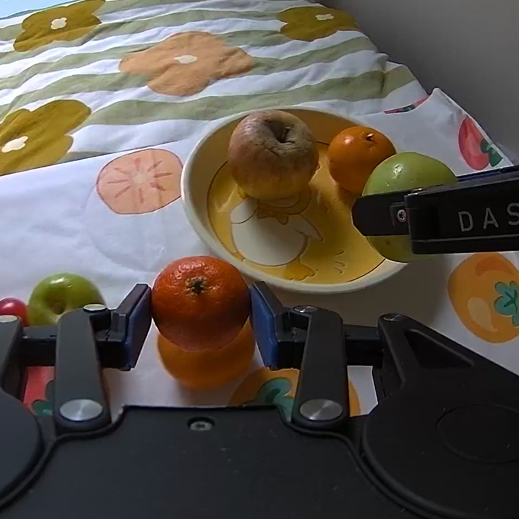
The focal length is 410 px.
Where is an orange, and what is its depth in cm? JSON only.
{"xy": [200, 301], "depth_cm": 13.3}
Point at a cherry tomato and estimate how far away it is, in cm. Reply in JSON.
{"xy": [10, 306], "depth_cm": 24.9}
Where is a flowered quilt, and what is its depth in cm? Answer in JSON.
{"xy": [79, 79], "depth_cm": 81.2}
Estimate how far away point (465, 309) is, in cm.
25.4
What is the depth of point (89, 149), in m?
0.64
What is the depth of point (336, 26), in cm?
92.4
